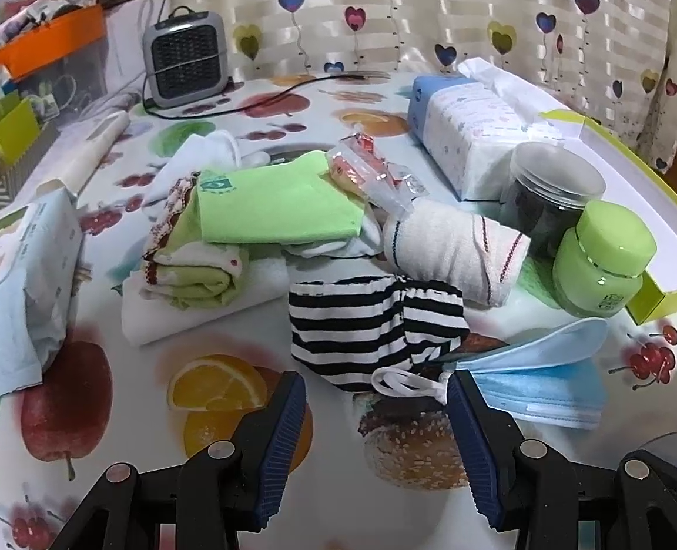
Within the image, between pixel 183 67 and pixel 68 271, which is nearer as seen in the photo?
pixel 68 271

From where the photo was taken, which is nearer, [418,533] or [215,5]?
[418,533]

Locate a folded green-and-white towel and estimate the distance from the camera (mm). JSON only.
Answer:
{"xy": [193, 269], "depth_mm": 157}

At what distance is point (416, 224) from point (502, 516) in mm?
147

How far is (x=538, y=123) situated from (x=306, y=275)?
205 millimetres

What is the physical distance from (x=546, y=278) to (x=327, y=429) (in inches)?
6.66

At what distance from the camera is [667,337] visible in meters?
0.171

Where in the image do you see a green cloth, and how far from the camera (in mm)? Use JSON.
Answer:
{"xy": [275, 207], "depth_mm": 185}

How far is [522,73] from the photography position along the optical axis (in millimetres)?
618

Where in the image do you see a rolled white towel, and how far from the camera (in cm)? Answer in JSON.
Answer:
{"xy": [458, 245], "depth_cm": 17.2}

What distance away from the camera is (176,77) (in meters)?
0.417

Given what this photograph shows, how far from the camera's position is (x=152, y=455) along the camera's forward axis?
14.4 cm

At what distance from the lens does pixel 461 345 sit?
0.595ft

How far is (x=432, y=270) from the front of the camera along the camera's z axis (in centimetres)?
18.3

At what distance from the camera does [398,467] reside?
0.141 m

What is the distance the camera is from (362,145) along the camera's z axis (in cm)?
19.0

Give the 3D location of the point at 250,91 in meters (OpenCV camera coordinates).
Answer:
(-0.130, -0.261, 0.463)

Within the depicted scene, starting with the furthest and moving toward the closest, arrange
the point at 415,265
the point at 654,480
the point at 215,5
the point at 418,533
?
the point at 215,5, the point at 415,265, the point at 418,533, the point at 654,480

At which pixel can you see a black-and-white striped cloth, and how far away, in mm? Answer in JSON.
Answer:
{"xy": [375, 334], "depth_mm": 159}

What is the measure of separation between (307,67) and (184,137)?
1.085ft

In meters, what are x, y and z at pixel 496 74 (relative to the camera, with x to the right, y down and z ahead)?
(0.139, -0.185, 0.271)

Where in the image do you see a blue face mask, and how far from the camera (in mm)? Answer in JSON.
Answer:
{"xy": [543, 372], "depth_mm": 141}
